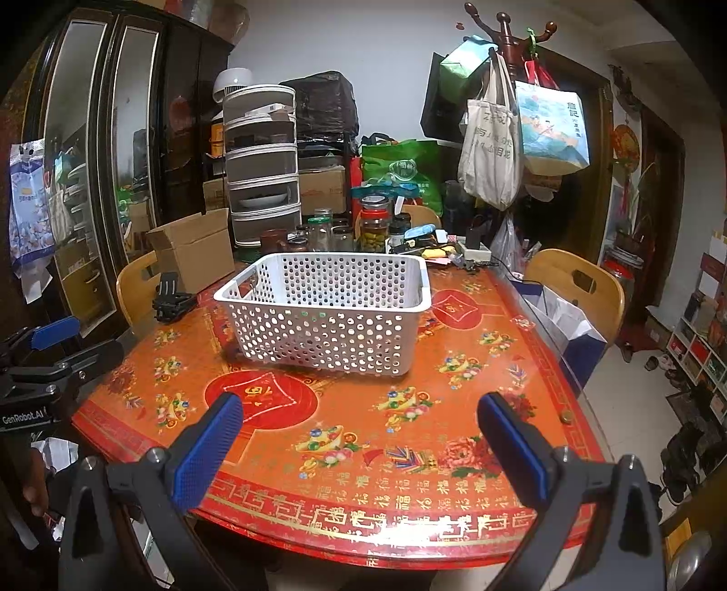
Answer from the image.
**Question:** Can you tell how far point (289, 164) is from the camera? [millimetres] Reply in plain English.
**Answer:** From the viewpoint of this photo, point (289, 164) is 775 mm away.

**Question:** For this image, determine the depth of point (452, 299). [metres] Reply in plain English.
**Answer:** From where the picture was taken, point (452, 299) is about 0.618 m away.

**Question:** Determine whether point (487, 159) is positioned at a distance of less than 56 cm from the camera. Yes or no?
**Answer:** no

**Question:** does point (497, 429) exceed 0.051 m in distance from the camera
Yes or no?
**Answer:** yes

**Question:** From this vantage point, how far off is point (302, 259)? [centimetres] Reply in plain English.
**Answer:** The depth of point (302, 259) is 53.3 cm.

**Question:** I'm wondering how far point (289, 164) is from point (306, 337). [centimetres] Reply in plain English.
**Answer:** The distance separating point (306, 337) and point (289, 164) is roughly 66.1 cm.

